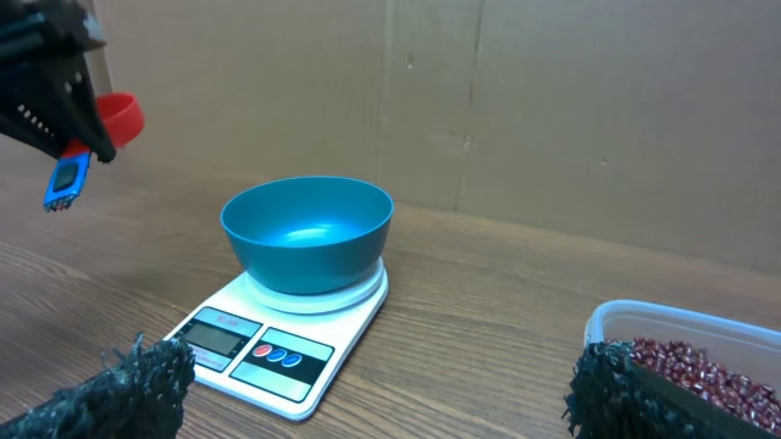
Increasing the gripper's distance from the bowl at (305,223) requires a lateral move to the right.
to get centred horizontally in the frame, the white scale at (272,339) needs to go right.
the on-screen vertical direction for getting the white scale at (272,339) to the bowl at (305,223) is up
